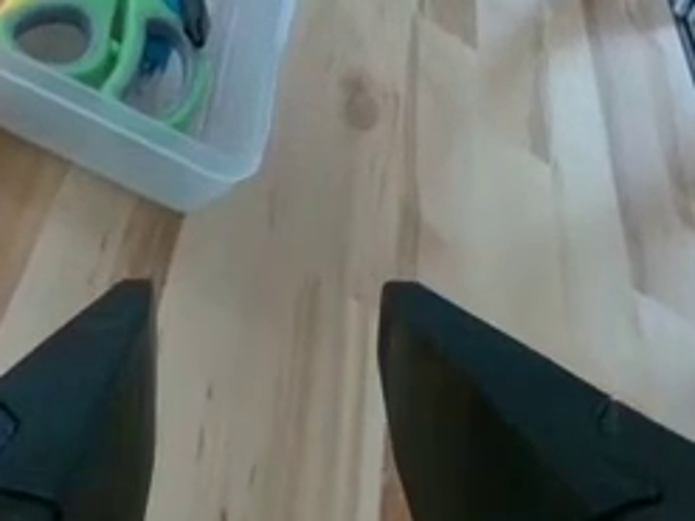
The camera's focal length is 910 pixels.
**What's the camera's distance to the surface at (60, 128), in m? Leave out the unit.**
0.277

**Quick one: depth of the surface at (226, 139), in m? Leave out the unit.**
0.316

**Quick check: how far is the surface at (319, 111) from the surface at (226, 139), in m? Leave out the unit.**
0.088

**Is it the case that the surface at (319, 111) lies farther from the camera than the surface at (111, 195)? Answer yes or no.**
yes

**I'd like to know how much farther the surface at (243, 63) is than the surface at (173, 378) from where the camera is. In m, please. Leave out the unit.**
0.070

